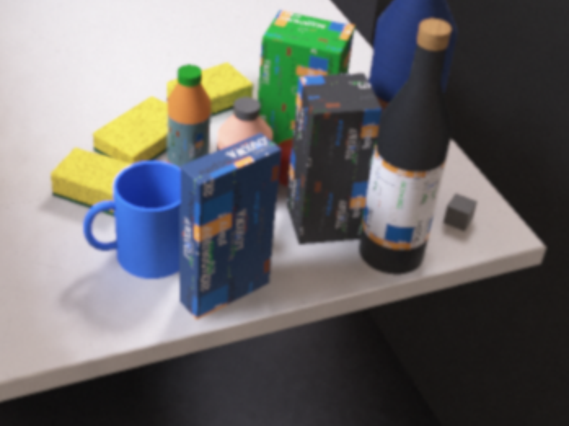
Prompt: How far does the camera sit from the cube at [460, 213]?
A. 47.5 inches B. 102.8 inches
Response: A

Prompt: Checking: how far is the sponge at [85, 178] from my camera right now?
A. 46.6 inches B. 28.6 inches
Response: A

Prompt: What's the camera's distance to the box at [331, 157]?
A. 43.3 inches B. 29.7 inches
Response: A

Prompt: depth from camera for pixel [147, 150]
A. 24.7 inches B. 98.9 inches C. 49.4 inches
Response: C

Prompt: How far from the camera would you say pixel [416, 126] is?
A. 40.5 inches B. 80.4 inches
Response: A

